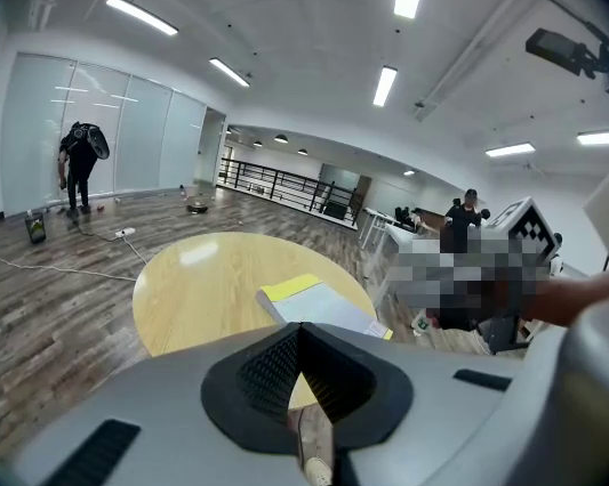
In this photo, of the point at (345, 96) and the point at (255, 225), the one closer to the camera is the point at (255, 225).
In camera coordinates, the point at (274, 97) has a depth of 3.99 m.
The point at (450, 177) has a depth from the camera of 3.71 m.
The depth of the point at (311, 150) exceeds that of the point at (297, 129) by 1.05 m.
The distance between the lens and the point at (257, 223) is 2.97 m.
